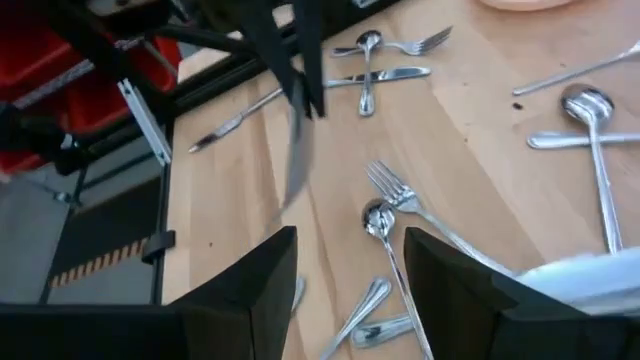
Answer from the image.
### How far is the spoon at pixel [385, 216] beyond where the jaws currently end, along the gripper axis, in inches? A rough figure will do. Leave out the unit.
8

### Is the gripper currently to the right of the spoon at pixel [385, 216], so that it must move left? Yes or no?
No

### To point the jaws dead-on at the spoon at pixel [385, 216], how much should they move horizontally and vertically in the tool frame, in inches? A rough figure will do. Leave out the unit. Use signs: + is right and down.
2, 4

